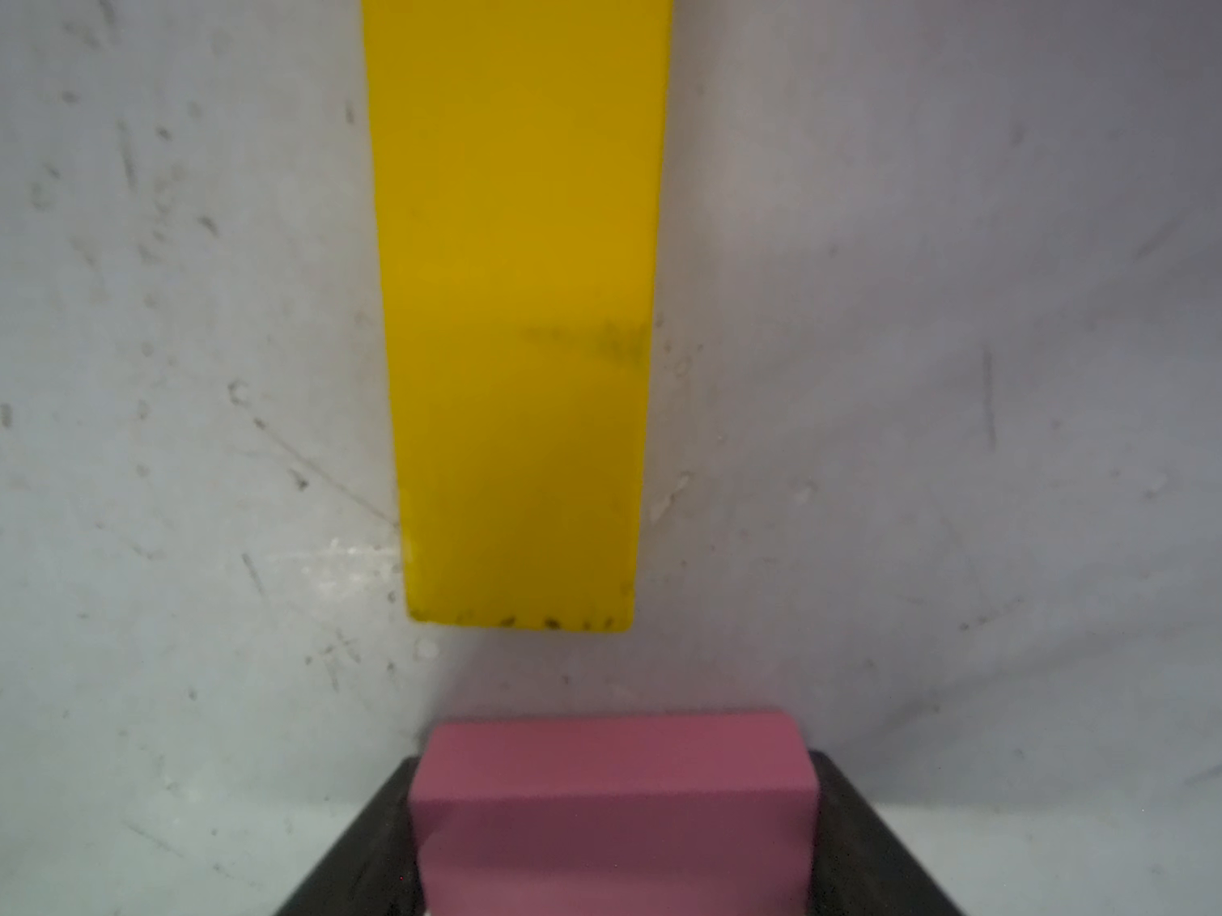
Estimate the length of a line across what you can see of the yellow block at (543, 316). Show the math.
Actual size ≈ 3.0 cm
Opposite edges: (383, 316), (652, 316)
Size in the image = 652 - 383 = 269 px
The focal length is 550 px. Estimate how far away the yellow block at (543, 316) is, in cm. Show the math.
Distance = focal length * actual size / size in the image = 550 * 3.0 / 269 = 6.1 cm
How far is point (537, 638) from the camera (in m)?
0.090
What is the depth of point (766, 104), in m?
0.067
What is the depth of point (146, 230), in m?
0.071
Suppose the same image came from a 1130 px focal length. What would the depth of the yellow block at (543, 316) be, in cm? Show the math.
Distance = focal length * actual size / size in the image = 1130 * 3.0 / 269 = 12.6 cm
